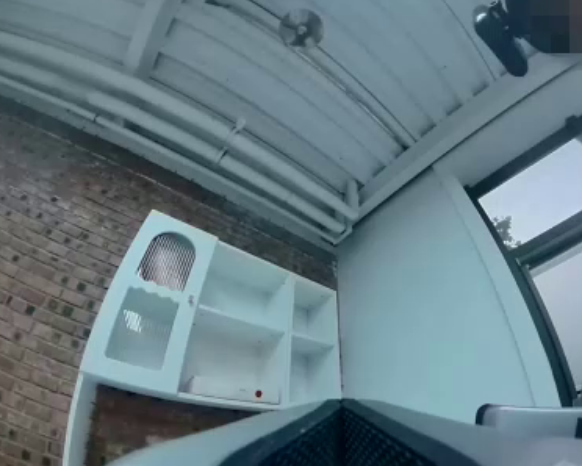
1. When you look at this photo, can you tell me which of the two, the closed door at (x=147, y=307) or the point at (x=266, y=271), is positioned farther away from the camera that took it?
The point at (x=266, y=271)
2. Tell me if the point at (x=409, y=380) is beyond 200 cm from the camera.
Nope
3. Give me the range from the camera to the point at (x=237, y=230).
157 cm
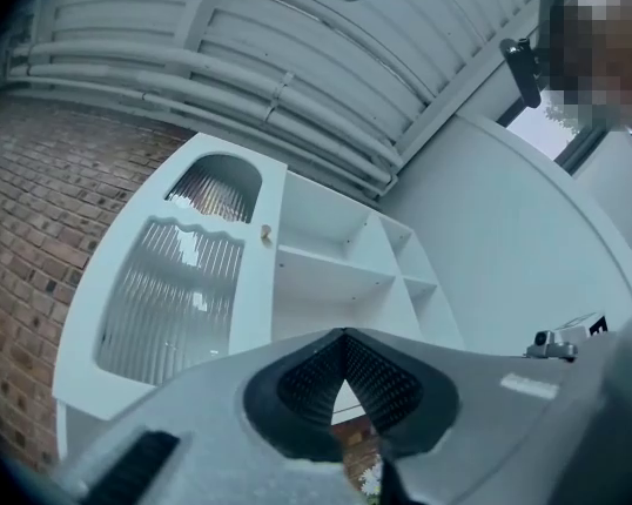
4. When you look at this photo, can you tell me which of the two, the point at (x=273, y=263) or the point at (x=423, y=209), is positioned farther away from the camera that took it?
The point at (x=423, y=209)
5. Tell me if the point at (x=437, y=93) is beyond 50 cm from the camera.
Yep
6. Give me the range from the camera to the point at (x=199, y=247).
34 cm
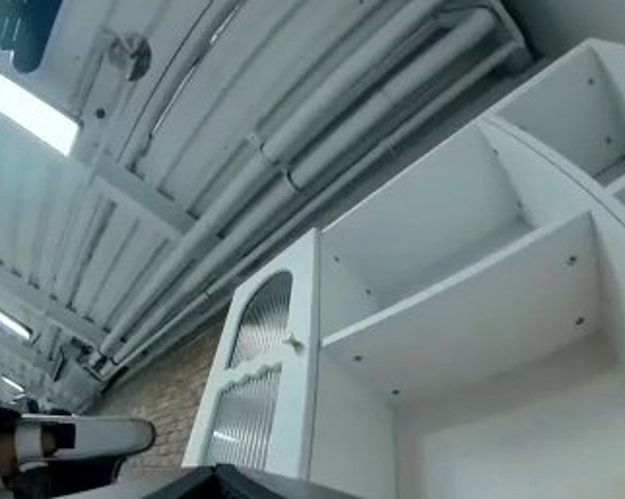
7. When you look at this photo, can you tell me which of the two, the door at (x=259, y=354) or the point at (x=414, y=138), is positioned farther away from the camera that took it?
The point at (x=414, y=138)
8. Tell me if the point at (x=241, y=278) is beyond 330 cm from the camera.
Nope
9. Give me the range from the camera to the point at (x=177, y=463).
90 cm
